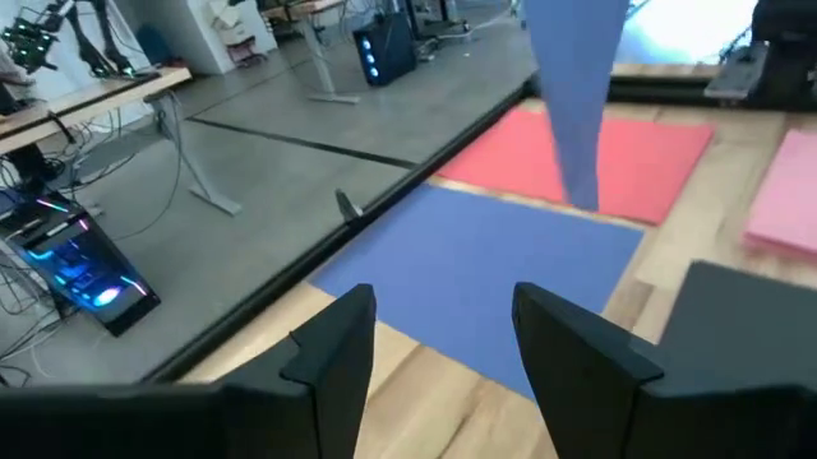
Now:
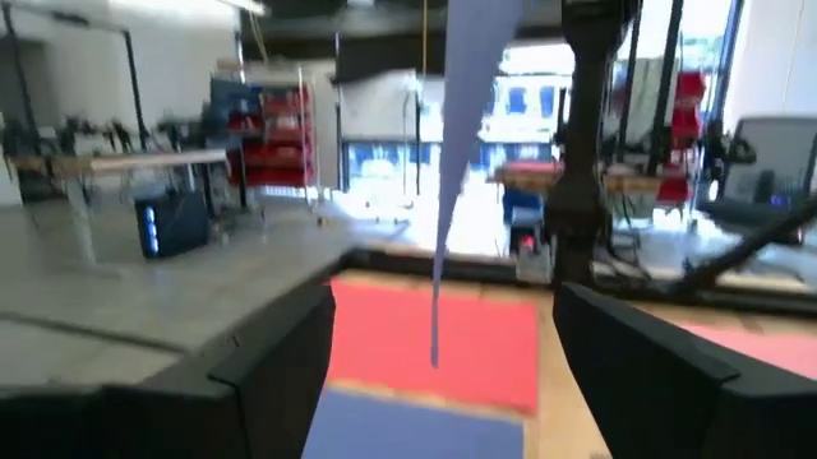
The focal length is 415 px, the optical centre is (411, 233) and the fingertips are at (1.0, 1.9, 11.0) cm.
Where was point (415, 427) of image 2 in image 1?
[557, 228]
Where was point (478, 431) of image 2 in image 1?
[602, 237]
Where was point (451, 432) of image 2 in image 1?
[583, 234]
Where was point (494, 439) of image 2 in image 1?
[612, 244]
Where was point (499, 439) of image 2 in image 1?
[617, 244]
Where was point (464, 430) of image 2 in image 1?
[593, 233]
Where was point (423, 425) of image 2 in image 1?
[563, 227]
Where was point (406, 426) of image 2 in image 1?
[550, 227]
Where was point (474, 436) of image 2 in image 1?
[596, 241]
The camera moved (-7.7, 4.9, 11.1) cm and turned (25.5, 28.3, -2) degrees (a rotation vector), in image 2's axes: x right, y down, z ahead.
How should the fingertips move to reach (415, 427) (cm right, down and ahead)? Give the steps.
In image 1: (557, 228)
Lens distortion: small
Corrected for the turn = (557, 228) rotated by (-25.5, -28.3, 2) degrees = (343, 426)
Shift in x = 343 − 415 = -72 px
Pixels from centre = 343 − 411 = -68 px
Depth = (focal length × move right − pixels from centre × move ahead) / shift = (415 × (-7.7) − (-68) × 11.1) / (-72) = (-3195.5 − (-754.8)) / (-72) = -2440.7 / (-72) = 33.9 cm
Right of the camera ≈ 0.3 cm
Down from the camera ≈ 16.0 cm
Offset = (right, down, depth) − fingertips = (0.3, 16.0, 33.9) − (1.0, 1.9, 11.0) = (-0.7, 14.1, 22.9) cm
Between the fingers? no
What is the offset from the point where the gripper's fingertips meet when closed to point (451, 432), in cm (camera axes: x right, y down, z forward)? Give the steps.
In image 1: (583, 234)
Lens distortion: small
Corrected for the turn = (583, 234) rotated by (-25.5, -28.3, 2) degrees = (368, 431)
Shift in x = 368 − 451 = -83 px
Pixels from centre = 368 − 411 = -43 px
Depth = (focal length × move right − pixels from centre × move ahead) / shift = (415 × (-7.7) − (-43) × 11.1) / (-83) = (-3195.5 − (-477.3)) / (-83) = -2718.2 / (-83) = 32.7 cm
Right of the camera ≈ 3.1 cm
Down from the camera ≈ 15.9 cm
Offset = (right, down, depth) − fingertips = (3.1, 15.9, 32.7) − (1.0, 1.9, 11.0) = (2.1, 14.0, 21.7) cm
Between the fingers? no
